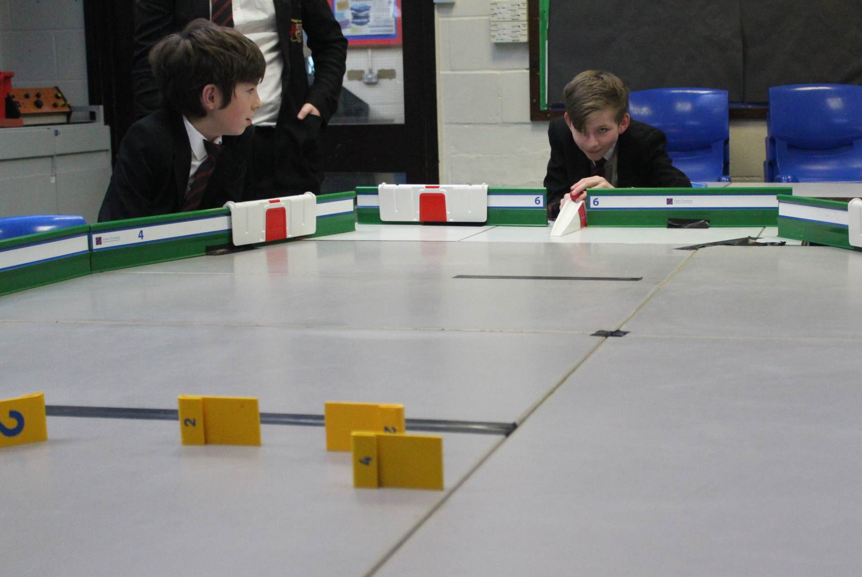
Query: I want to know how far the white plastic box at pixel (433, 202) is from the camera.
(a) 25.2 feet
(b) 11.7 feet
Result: b
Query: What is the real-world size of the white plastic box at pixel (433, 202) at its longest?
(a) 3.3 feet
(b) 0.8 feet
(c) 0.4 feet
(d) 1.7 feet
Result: b
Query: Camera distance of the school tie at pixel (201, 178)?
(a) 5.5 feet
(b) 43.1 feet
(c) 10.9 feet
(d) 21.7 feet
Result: c
